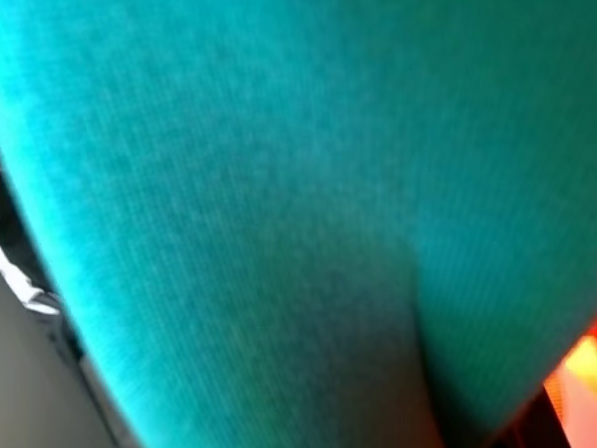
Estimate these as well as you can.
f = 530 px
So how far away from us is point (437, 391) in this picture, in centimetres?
6.0 cm
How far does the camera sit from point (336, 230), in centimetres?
5.4 cm
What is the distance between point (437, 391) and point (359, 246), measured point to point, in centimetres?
2.0 cm
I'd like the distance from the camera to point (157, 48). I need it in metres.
0.048 m
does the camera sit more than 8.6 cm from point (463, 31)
no
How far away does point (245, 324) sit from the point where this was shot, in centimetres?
5.3 cm
